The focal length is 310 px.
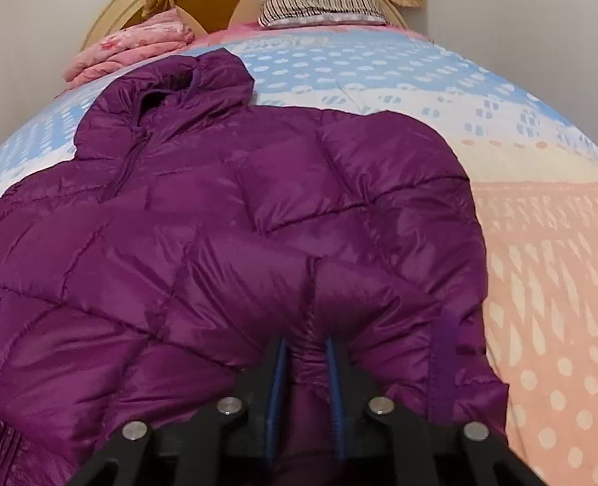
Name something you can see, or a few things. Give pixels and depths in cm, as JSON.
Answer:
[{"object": "purple puffer jacket", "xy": [223, 236], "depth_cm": 13.5}]

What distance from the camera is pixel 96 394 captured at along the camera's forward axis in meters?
0.09

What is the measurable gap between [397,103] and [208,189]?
25.7cm

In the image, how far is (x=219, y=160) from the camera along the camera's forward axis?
0.717 feet

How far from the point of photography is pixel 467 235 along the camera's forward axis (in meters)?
0.14

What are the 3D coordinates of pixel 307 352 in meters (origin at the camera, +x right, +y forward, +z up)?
(0.003, 0.114, -0.042)

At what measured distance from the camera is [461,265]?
0.13m

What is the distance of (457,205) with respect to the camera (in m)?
0.15

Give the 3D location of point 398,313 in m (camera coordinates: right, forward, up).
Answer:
(0.037, 0.111, -0.026)

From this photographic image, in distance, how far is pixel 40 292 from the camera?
0.415 feet

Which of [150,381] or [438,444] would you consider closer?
[438,444]

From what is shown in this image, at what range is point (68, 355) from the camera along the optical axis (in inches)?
4.07

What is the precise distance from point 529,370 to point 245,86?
379mm

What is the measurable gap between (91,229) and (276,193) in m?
0.11

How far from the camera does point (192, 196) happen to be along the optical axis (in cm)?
18.5

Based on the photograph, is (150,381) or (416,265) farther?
(416,265)

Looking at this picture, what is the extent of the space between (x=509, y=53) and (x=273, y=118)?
178.0cm

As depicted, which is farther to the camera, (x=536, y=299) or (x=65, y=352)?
(x=536, y=299)
